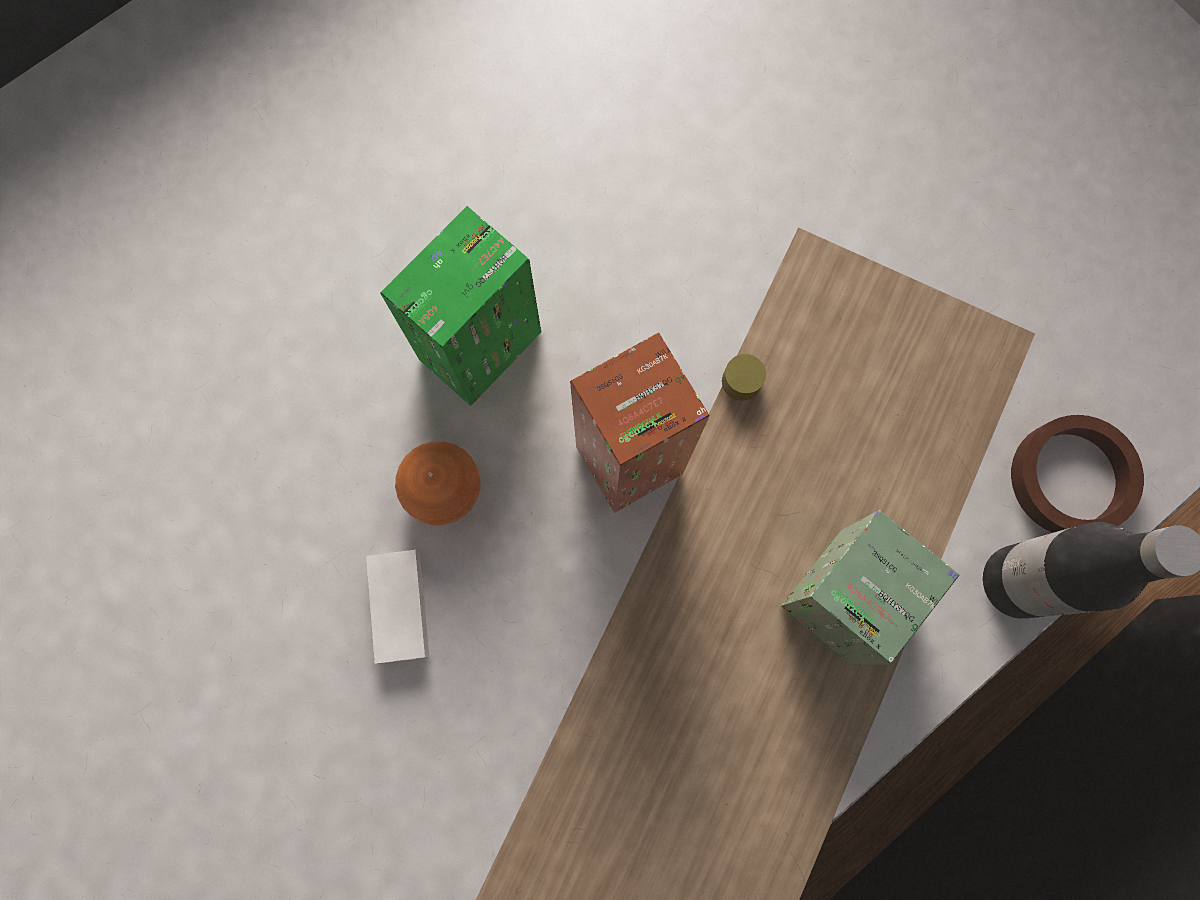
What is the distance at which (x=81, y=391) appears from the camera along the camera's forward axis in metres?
0.848

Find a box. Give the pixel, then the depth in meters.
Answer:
[636, 421], 0.635 meters

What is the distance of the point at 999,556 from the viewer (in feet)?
2.620

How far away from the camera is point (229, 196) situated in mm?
885

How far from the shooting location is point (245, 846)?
0.773 metres

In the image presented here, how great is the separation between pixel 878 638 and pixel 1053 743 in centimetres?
101.2

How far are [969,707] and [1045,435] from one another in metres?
1.021

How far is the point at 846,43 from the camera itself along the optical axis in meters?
0.919

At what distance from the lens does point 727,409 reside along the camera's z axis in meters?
0.846

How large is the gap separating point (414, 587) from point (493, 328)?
216 mm

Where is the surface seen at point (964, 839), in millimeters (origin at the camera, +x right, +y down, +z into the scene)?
(529, 565, 1453)

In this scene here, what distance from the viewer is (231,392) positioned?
84.8 cm

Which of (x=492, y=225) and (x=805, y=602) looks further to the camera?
(x=492, y=225)

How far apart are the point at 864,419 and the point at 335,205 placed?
496 mm

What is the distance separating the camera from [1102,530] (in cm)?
66.8

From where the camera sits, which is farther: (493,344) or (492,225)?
(492,225)

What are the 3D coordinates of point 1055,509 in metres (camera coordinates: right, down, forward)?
(0.367, 0.048, 0.806)

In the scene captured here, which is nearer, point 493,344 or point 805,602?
point 805,602
